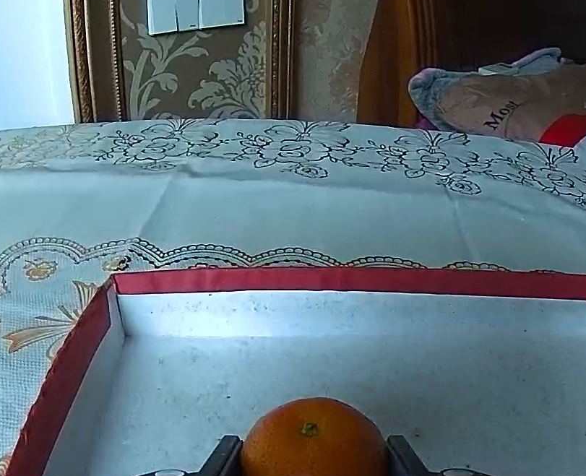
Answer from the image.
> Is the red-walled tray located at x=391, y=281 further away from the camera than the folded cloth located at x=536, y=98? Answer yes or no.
No
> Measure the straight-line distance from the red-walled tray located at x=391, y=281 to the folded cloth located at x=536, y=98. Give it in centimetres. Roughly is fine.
97 cm
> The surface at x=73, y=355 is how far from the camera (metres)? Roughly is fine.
0.20 m
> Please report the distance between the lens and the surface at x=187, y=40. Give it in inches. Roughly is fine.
33 in
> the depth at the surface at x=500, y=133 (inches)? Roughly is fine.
36 in
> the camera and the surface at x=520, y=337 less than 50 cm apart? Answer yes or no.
Yes
